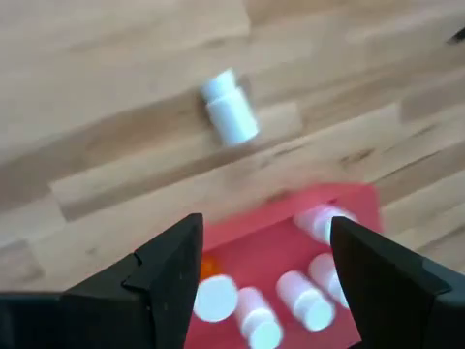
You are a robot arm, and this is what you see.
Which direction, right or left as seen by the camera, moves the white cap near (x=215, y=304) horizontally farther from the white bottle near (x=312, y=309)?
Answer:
Left
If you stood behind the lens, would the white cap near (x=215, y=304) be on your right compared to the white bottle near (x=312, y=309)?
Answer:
No
